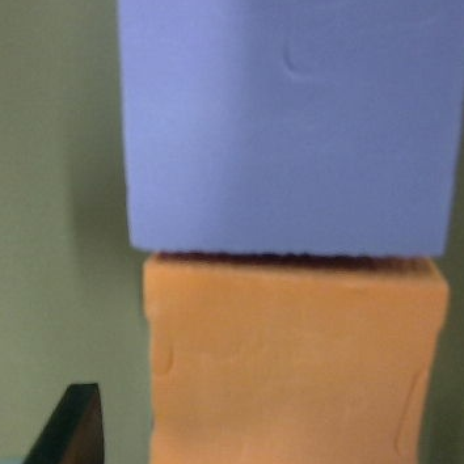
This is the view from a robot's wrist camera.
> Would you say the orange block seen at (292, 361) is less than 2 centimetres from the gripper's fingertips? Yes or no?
No.
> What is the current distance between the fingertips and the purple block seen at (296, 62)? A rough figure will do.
That's about 9 centimetres.
